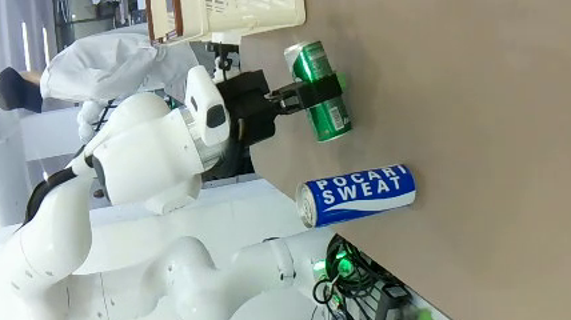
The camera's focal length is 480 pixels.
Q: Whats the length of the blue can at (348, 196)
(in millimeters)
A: Estimated 138 mm.
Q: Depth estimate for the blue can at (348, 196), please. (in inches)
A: Estimated at 20.0 in.
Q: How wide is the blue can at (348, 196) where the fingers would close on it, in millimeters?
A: Maybe 47 mm.
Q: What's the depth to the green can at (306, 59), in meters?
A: About 0.580 m from the camera.
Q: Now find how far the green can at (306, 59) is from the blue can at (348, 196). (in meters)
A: 0.190 m or so.
